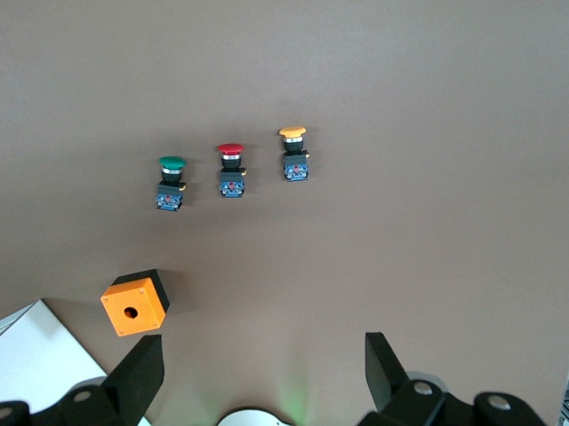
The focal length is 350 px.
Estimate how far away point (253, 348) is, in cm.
65.5
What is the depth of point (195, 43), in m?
0.477
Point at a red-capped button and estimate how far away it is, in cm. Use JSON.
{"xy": [228, 148], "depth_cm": 50.3}
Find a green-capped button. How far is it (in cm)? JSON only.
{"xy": [172, 163], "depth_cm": 50.6}
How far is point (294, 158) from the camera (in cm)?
51.2
